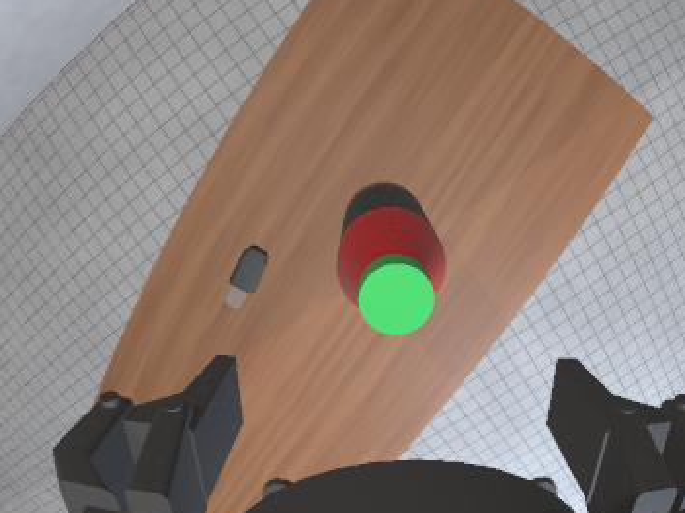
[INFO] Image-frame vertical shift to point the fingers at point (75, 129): up
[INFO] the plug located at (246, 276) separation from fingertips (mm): 226
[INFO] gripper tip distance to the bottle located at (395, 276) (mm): 76
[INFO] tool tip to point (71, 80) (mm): 325
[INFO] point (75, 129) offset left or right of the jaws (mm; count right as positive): -223
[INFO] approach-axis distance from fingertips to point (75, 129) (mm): 208
